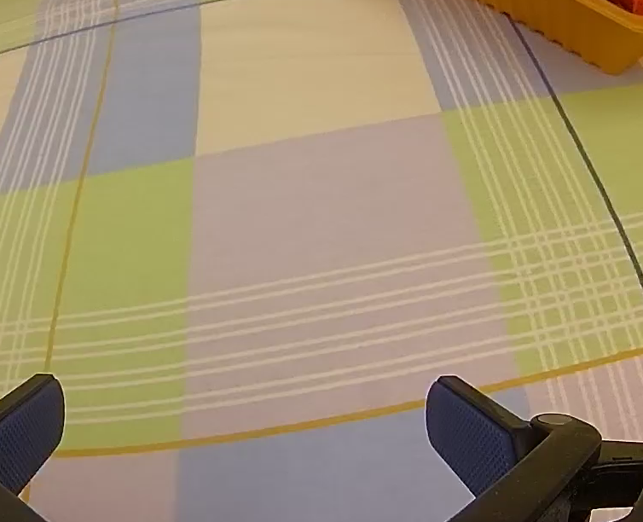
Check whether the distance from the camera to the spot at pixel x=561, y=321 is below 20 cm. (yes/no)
No.
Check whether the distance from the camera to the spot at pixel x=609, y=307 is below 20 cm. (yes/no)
No.
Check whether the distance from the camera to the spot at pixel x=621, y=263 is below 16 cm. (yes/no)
No.
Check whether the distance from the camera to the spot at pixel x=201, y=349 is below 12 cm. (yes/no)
No.
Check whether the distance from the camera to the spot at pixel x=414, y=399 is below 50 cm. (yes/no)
Yes.
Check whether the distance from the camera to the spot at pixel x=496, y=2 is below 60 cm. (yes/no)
Yes.
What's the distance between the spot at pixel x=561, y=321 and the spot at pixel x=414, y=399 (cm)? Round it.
8
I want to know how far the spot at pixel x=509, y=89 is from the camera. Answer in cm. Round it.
37
